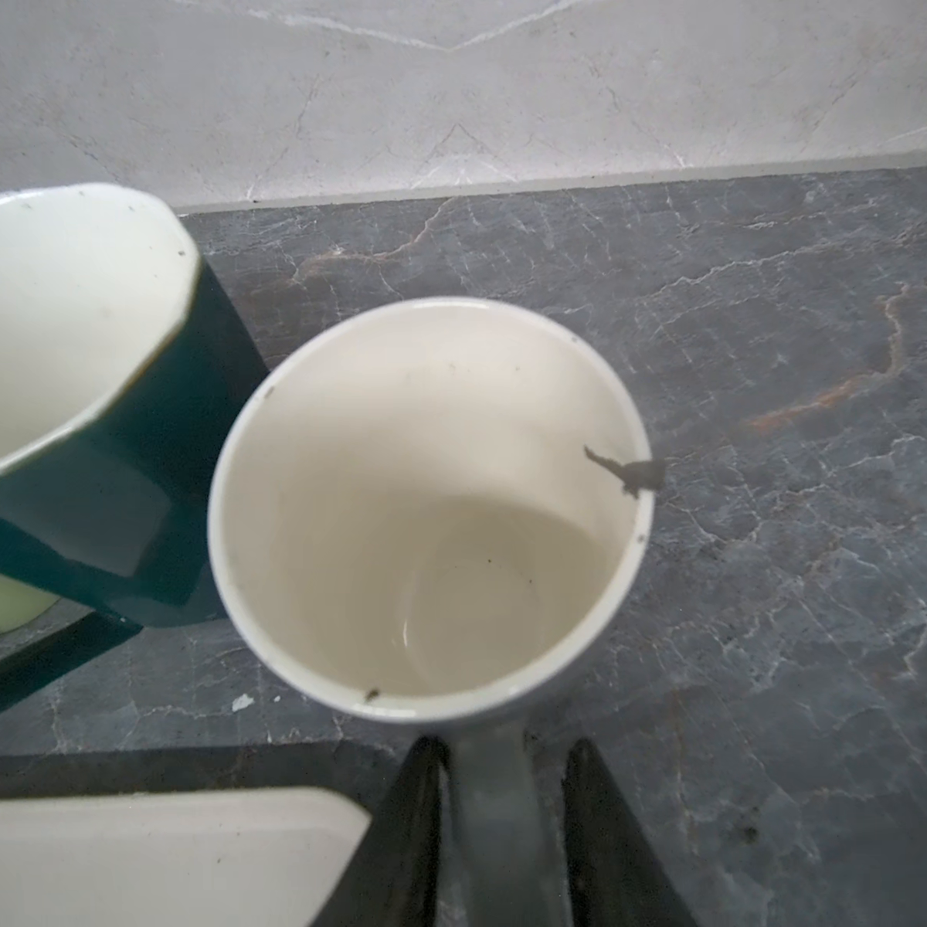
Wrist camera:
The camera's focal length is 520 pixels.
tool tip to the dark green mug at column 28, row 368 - 6.0 inches
